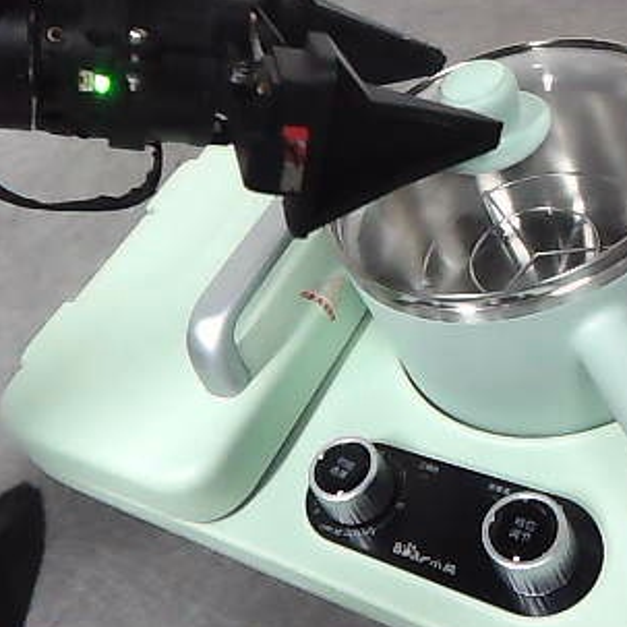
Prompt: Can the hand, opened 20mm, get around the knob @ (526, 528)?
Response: no

